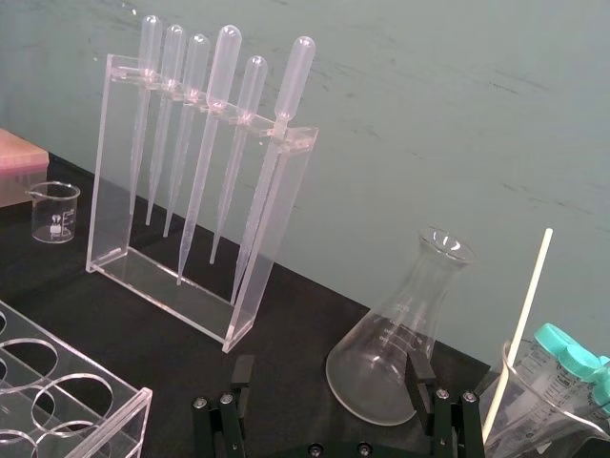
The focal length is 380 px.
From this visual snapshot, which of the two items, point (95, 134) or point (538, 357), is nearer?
point (538, 357)

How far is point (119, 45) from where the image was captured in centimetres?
72.9

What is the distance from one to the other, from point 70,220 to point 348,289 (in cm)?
48.9

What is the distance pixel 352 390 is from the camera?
0.941ft

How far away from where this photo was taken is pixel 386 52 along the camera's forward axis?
22.65 inches

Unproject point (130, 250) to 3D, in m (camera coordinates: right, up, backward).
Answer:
(-0.179, -0.015, -0.375)

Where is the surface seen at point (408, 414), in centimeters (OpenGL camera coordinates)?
(7.8, -14.0, -29.0)

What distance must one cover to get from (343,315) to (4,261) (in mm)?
315

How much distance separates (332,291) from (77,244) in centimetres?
27.1

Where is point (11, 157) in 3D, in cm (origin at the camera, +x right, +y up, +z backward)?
(-29.4, 7.6, -36.8)

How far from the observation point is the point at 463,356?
0.412m

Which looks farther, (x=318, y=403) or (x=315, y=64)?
(x=315, y=64)

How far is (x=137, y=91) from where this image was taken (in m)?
0.285

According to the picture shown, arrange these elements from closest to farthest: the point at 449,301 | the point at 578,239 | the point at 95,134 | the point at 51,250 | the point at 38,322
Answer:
the point at 38,322 < the point at 51,250 < the point at 578,239 < the point at 449,301 < the point at 95,134

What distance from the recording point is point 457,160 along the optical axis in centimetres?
58.6

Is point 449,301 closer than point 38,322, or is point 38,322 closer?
point 38,322

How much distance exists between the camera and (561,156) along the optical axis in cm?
53.6

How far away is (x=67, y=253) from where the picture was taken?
35.0 centimetres

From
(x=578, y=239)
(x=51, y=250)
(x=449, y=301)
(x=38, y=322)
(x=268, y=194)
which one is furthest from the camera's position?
(x=449, y=301)

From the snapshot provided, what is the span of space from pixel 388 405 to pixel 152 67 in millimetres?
305

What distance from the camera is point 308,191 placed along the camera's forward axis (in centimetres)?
69.0

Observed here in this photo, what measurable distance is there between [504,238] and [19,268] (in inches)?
24.55

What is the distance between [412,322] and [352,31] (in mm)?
495
